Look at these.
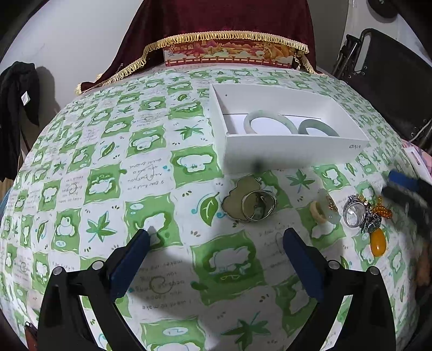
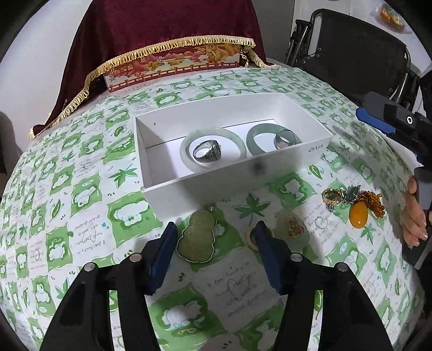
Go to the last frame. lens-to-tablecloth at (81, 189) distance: 13.6 cm
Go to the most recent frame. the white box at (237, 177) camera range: 12.3 cm
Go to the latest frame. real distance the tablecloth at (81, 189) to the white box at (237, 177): 16.4 cm
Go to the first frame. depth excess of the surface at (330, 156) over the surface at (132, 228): 3.8 cm
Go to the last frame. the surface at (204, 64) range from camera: 38.7 cm
